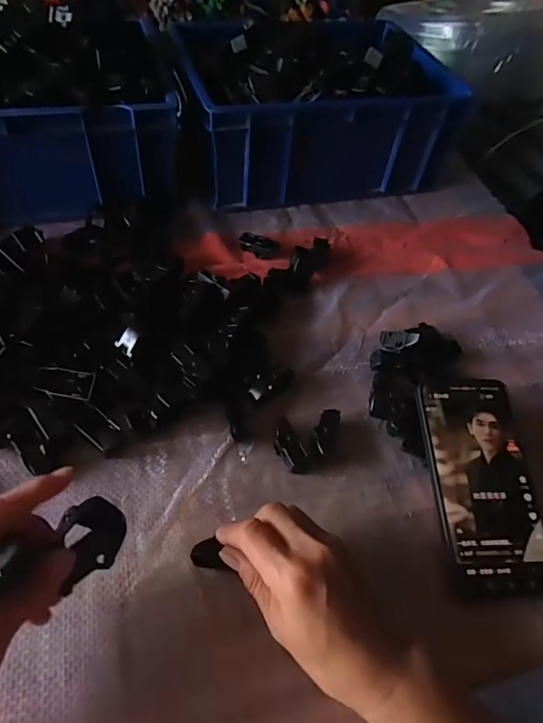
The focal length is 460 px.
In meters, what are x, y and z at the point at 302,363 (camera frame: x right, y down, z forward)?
(0.029, 0.002, 0.430)

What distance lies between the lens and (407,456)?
15.00 inches

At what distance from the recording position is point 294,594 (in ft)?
0.821

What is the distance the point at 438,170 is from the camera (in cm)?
62.9

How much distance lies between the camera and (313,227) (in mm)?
560

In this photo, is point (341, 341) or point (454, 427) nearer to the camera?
point (454, 427)

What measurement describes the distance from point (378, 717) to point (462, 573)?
11.5 cm

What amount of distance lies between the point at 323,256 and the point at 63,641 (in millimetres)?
414

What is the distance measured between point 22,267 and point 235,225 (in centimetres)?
24.0

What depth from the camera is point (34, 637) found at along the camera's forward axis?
0.283 m

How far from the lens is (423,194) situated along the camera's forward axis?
2.088 feet

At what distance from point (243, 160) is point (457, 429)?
0.375 m

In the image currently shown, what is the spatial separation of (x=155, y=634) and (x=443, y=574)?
0.196 meters

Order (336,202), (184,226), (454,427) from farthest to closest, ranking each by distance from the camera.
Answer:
(336,202)
(184,226)
(454,427)

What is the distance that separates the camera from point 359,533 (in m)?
0.339

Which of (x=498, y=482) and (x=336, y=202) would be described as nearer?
(x=498, y=482)

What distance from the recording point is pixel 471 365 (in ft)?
1.454

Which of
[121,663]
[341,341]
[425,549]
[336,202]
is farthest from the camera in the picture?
[336,202]

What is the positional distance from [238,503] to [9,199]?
414 millimetres

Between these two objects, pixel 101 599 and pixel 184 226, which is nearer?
pixel 101 599

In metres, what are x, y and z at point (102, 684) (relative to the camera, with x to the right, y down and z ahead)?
(-0.101, 0.193, 0.273)

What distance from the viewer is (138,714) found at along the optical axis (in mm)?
265

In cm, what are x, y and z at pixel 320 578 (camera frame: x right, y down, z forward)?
(2.7, 12.0, 25.3)
